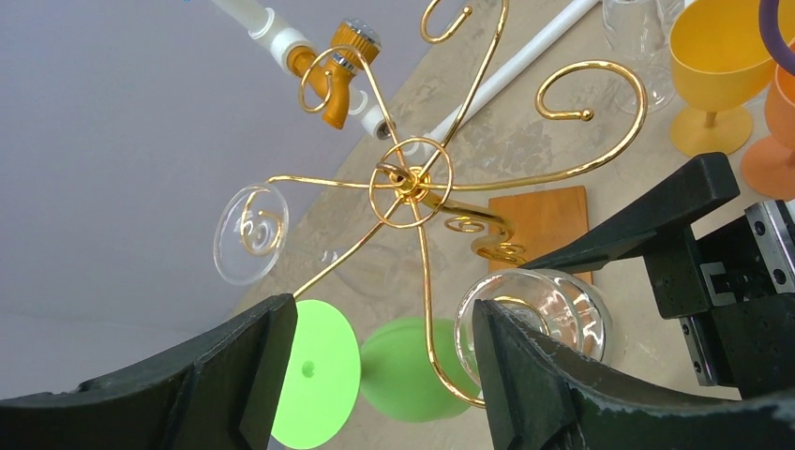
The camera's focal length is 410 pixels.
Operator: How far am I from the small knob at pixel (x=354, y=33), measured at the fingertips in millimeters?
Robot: Approx. 250 millimetres.
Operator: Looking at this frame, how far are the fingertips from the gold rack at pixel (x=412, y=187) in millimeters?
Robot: Approx. 102 millimetres.
